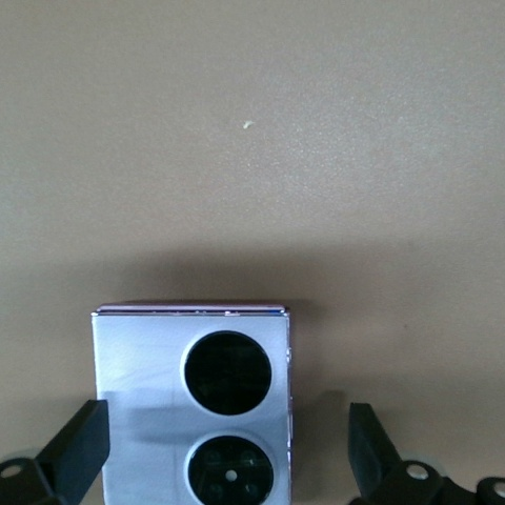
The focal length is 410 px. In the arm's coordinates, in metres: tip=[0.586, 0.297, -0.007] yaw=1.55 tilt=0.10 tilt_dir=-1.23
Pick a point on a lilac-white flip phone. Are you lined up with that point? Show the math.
Lilac-white flip phone: pixel (190, 405)
Where the gripper would land: (230, 411)
Gap right in the image ≈ -0.012 m
Gap up in the image ≈ 0.008 m
Image right, in the arm's axes = (cos(yaw), sin(yaw)) = (cos(1.55), sin(1.55)) = (0.021, 1.000)
Image up, in the arm's axes = (-sin(yaw), cos(yaw)) = (-1.000, 0.021)
Move = gap right · image right + gap up · image up = -0.012 · (0.021, 1.000) + 0.008 · (-1.000, 0.021) = (-0.008, -0.012) m
Goal = tip + move = (0.586, 0.297) + (-0.008, -0.012) = (0.578, 0.285) m
Distance to move = √((-0.008)² + (-0.012)²) = 0.014 m
Lined up (within 0.02 m)? 0.014 < 0.02, so yes
